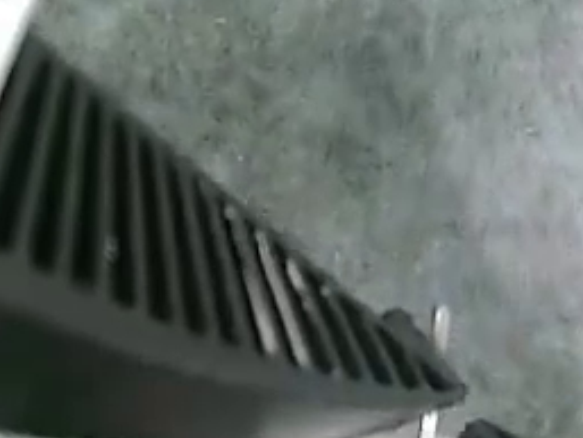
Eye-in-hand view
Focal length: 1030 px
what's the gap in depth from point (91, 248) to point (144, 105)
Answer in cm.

16.4cm

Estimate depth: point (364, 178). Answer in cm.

25.5cm

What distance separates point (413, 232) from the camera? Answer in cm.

25.7cm

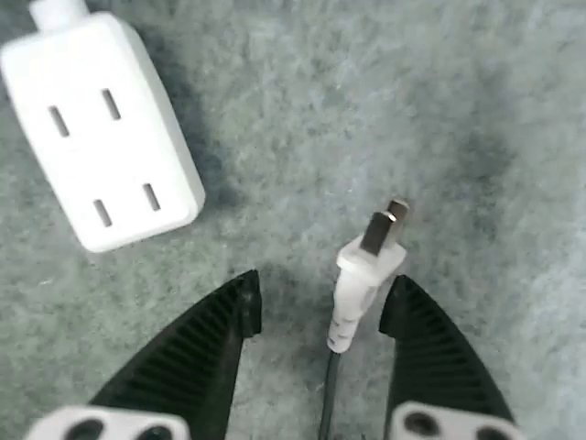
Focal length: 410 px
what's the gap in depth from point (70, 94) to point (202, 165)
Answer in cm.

2.8cm

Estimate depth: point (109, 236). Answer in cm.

10.9cm

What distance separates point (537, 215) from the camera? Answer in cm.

14.6cm

